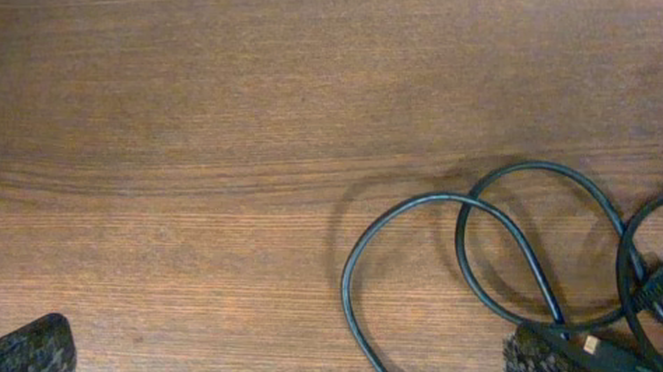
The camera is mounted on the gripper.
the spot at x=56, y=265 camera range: 0.30 m.
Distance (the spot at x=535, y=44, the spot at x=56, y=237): 0.37 m.
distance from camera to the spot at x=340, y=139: 0.32 m.
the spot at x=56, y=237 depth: 0.31 m.
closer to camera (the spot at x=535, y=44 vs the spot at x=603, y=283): The spot at x=603, y=283.
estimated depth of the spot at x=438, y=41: 0.34 m.
